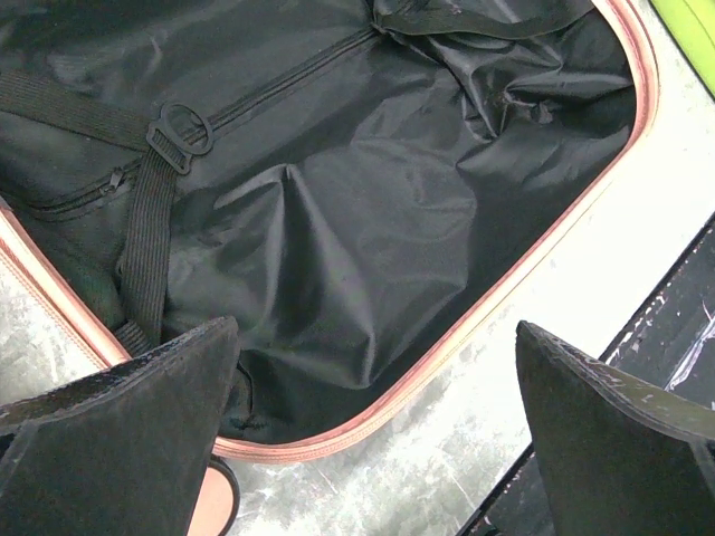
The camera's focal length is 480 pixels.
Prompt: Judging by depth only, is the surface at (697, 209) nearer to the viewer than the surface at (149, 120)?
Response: no

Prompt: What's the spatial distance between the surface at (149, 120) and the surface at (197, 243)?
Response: 8.8 cm

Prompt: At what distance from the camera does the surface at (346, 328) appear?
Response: 28.6 cm

